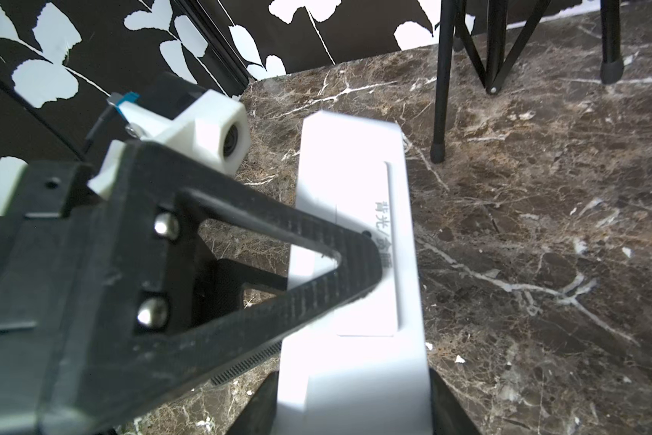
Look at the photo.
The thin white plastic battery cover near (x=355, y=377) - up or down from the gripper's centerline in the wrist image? To point right at the thin white plastic battery cover near (x=355, y=377), the image-frame shift for the gripper is up.
